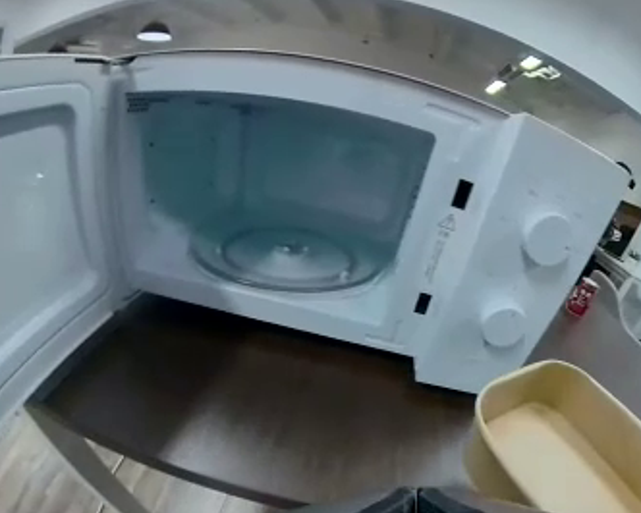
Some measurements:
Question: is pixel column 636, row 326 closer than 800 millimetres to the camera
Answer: No.

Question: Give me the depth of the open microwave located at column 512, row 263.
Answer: 187 millimetres.

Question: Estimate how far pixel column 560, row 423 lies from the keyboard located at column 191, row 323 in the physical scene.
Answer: Not in this picture.

